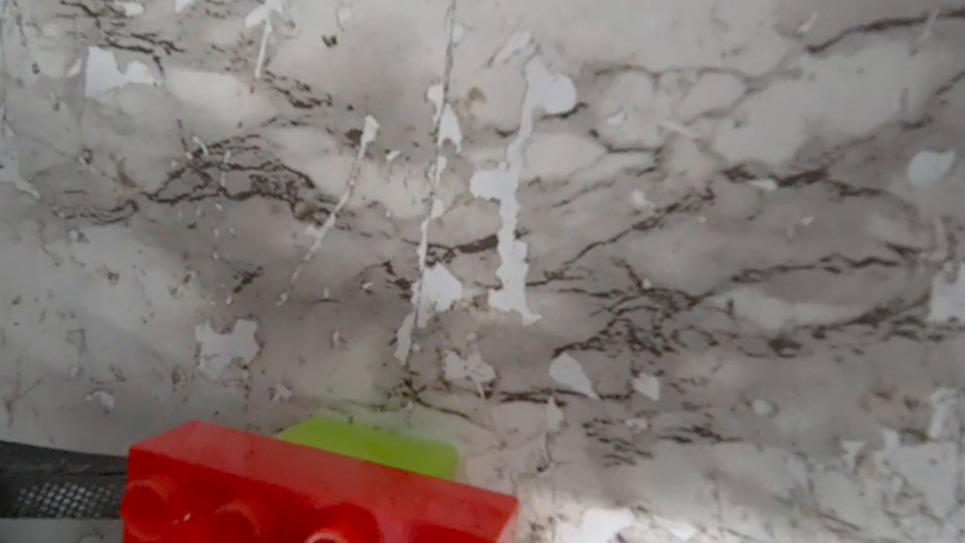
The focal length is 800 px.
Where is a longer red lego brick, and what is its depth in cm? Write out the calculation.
Pixel: (267, 513)
Edges: (124, 503), (509, 540)
Apparent span = √((509 - 124)² + (540 - 503)²) = 387 px
Physical span ≈ 6.3 cm
Depth = focal length · physical span / apparent span = 800 · 6.3 / 387 = 13.0 cm
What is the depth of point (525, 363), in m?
0.149
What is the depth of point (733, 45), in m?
0.133
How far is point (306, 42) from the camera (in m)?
0.155
